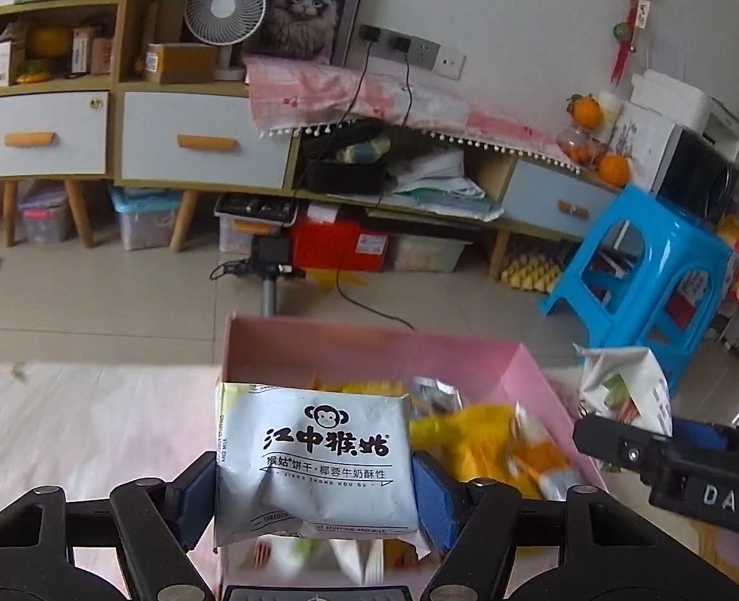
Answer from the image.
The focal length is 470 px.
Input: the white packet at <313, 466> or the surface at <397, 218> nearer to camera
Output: The white packet at <313, 466>, I think.
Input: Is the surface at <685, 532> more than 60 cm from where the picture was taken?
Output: No
